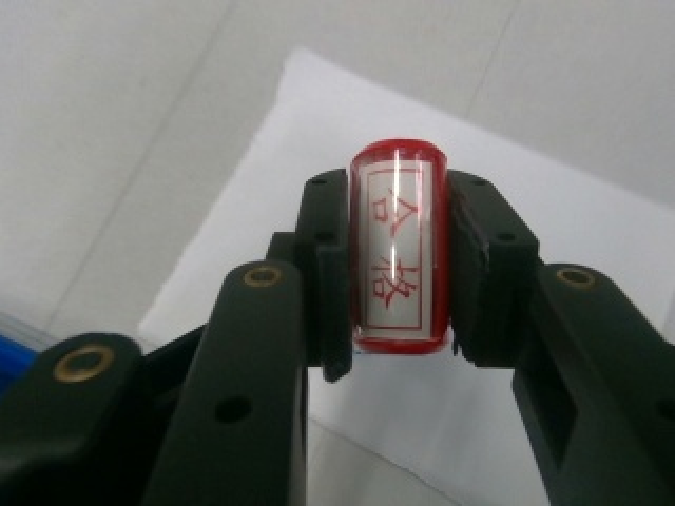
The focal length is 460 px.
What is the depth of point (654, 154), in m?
0.15
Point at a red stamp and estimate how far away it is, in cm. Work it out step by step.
Location: (399, 247)
Edge pixels: (398, 140), (398, 353)
Span in the image = 353 - 140 = 213 px
True span ≈ 4.8 cm
Distance from the camera = focal length · true span / span in the image = 460 · 4.8 / 213 = 10.4 cm
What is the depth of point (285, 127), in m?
0.15
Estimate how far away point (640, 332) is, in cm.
6.6
